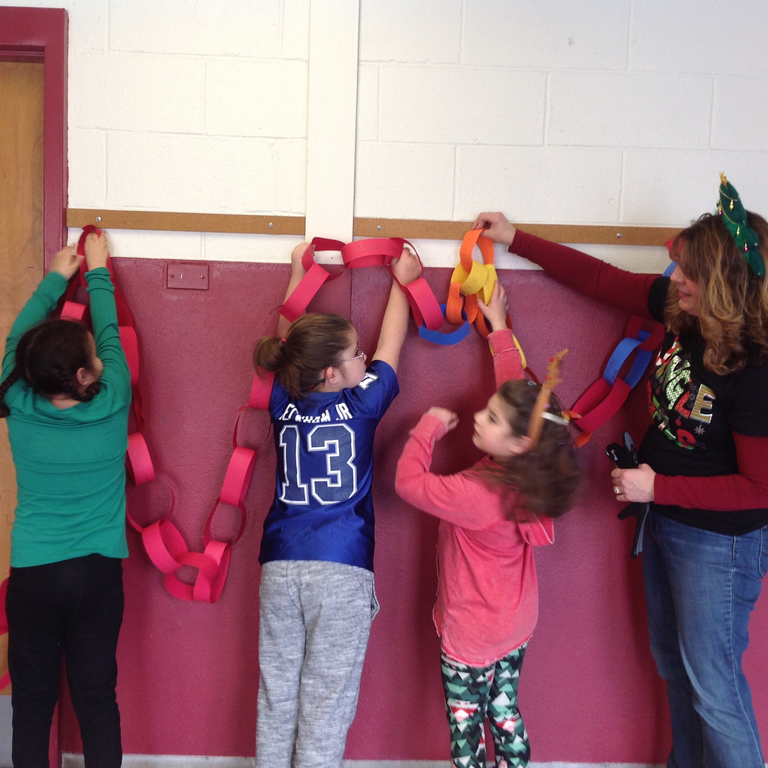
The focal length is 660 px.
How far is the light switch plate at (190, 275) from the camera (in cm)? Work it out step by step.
Edges: (167, 275), (208, 277)
Actual span: about 11.8 cm
Apparent span = sqrt((208 - 167)^2 + (277 - 275)^2) = 41 px
Depth = focal length * actual span / apparent span = 660 * 11.8 / 41 = 190.0 cm
